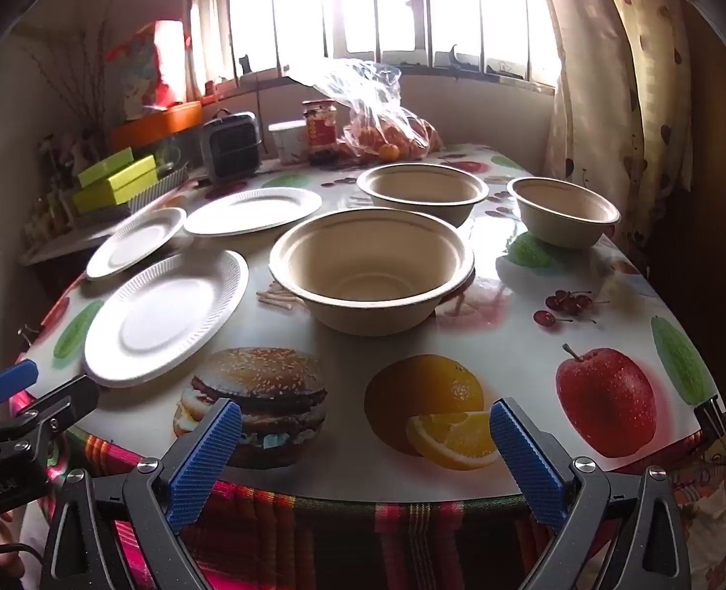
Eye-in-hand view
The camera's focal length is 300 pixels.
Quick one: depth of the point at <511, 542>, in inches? approximately 3.6 in
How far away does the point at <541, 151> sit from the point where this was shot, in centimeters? approximately 69.2 cm
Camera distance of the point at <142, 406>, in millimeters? approximately 150 mm
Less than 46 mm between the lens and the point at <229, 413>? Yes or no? no
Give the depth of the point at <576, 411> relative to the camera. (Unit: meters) approximately 0.133 m
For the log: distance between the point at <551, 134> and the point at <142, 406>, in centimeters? approximately 96.2 cm
